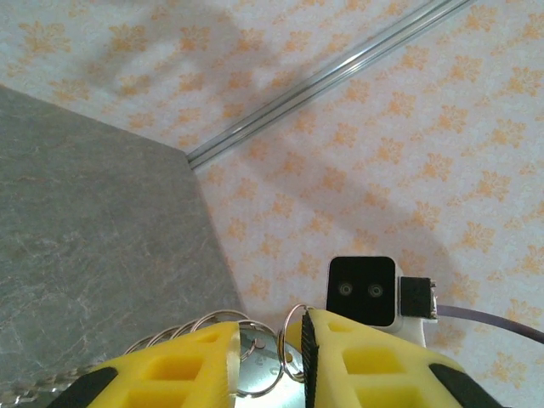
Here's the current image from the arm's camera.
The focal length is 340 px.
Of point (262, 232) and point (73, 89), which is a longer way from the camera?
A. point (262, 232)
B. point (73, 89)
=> A
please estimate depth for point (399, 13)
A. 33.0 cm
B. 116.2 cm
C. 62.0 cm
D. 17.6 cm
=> C
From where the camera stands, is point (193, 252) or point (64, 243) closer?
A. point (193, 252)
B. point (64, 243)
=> B
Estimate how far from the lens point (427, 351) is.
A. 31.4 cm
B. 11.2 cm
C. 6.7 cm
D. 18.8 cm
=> C
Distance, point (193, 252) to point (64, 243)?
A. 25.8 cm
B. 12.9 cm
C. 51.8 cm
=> A
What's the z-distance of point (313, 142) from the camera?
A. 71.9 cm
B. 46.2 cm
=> A
